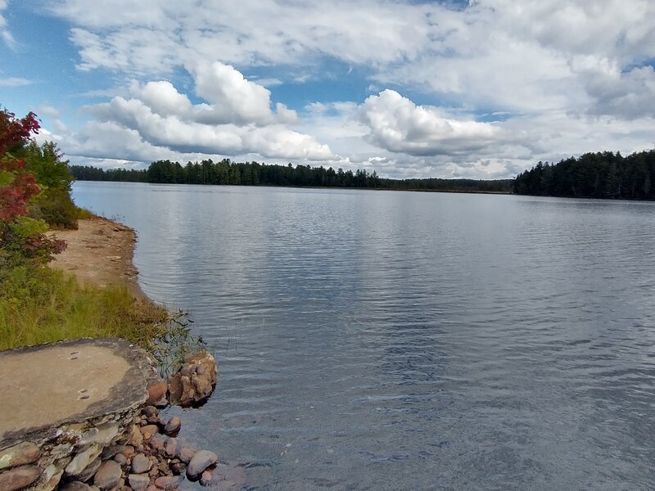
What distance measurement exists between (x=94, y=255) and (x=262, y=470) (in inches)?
801

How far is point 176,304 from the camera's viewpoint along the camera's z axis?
16.1 m

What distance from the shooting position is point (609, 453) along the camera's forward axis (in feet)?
25.9

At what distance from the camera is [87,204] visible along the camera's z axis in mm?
71688

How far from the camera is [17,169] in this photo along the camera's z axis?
1085 centimetres

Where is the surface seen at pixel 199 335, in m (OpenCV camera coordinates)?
(-3.69, 2.60, 12.77)

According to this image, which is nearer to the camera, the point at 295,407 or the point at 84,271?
the point at 295,407

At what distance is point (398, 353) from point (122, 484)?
24.3 ft

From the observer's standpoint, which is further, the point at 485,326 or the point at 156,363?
the point at 485,326

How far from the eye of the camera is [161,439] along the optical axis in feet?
25.3

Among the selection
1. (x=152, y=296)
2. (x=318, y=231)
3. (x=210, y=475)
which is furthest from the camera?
(x=318, y=231)

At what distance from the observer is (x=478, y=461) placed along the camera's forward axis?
7656mm

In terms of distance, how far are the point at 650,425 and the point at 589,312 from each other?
8217 millimetres

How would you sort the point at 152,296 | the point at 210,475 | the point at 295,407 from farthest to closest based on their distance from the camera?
1. the point at 152,296
2. the point at 295,407
3. the point at 210,475

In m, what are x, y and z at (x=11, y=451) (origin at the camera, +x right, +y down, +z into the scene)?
(-4.00, 2.60, 5.61)

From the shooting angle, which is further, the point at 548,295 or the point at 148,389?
the point at 548,295

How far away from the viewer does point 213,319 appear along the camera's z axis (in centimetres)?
1432

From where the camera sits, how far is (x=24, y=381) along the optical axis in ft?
24.0

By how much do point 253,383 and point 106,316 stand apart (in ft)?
17.0

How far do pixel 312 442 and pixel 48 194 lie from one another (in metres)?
31.4

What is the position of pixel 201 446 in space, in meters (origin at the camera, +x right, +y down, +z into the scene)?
(-2.21, 3.50, 7.74)

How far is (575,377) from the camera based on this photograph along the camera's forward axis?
10.8m

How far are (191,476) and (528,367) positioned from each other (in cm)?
849
